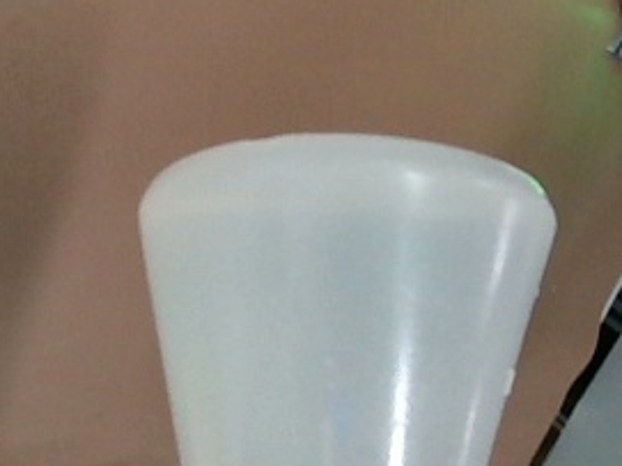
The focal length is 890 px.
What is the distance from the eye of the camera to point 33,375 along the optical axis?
48.1cm

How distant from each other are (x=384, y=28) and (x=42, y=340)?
247 millimetres

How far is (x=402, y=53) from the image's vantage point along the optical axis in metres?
0.514

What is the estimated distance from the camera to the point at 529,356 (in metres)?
0.795

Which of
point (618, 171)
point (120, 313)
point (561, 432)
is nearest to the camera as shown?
point (120, 313)

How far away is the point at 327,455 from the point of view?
0.421 ft

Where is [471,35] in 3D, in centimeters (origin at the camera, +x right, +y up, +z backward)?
(9.8, 12.0, -53.9)

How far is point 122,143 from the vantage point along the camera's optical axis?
437 mm

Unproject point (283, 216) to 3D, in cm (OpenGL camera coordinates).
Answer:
(-0.4, 0.2, -13.0)

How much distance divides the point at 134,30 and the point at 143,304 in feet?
0.515

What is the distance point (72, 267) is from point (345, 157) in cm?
35.3

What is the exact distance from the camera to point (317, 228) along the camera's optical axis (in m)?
0.128

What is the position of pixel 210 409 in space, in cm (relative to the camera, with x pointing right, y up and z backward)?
(-1.5, -2.7, -13.7)

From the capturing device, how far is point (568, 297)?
0.785 m

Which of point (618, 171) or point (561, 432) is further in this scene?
point (561, 432)

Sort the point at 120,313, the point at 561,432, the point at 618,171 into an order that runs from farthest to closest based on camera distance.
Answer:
the point at 561,432
the point at 618,171
the point at 120,313

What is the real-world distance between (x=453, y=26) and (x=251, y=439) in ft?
1.413

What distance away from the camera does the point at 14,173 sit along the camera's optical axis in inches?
16.25

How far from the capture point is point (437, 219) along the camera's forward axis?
12.7 centimetres

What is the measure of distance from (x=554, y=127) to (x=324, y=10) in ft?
0.806

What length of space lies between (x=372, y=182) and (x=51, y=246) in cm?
34.5

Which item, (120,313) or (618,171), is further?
(618,171)
